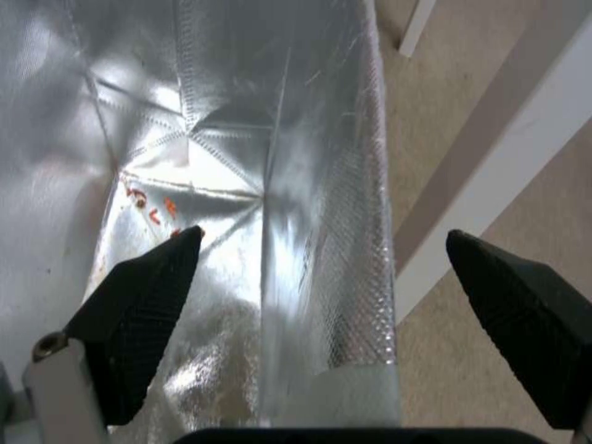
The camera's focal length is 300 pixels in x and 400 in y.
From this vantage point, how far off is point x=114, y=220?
approx. 13.4 in
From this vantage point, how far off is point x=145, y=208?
approx. 13.9 in
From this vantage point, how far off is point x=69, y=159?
approx. 12.1 in
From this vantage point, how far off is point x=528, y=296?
approx. 3.1 in
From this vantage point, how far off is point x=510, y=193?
approx. 6.1 in
